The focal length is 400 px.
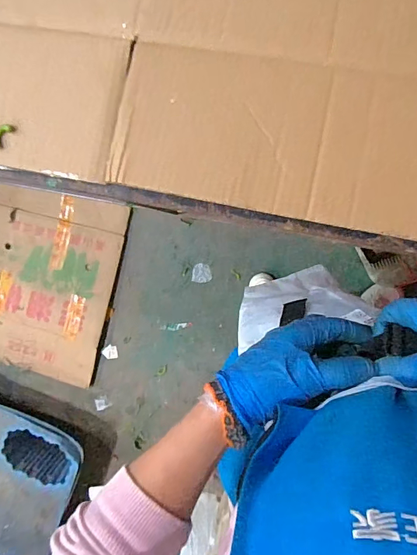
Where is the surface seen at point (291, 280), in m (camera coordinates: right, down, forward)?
(0.142, 0.004, 0.676)

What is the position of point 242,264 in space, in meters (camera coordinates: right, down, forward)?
(0.104, -0.044, 1.218)

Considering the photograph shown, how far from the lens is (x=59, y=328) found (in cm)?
134.7

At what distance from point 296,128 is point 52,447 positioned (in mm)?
1248

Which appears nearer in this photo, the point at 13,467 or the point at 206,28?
the point at 206,28

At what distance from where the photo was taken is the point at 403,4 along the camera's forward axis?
1.130ft

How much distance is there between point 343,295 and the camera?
53.8cm

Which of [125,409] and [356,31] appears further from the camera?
[125,409]

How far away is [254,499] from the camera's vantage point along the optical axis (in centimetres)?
23.0

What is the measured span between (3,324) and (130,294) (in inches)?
17.82

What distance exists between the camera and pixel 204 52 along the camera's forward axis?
37.2 centimetres

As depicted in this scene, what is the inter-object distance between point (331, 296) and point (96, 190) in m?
0.332

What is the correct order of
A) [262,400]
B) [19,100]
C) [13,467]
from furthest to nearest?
[13,467]
[19,100]
[262,400]

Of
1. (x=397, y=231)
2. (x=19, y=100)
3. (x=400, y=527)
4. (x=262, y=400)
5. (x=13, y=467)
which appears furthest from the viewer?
(x=13, y=467)

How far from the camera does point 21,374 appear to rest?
1.381 m

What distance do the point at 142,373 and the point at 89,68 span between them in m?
1.056

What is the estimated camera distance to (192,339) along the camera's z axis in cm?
127.4

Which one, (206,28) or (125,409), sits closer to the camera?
(206,28)

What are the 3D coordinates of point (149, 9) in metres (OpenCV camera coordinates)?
(-0.059, -0.269, 0.378)

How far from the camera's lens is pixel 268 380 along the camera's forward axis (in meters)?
0.319

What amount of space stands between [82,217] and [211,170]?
1.011 m

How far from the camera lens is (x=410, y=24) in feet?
1.128

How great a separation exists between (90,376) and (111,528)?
43.43 inches
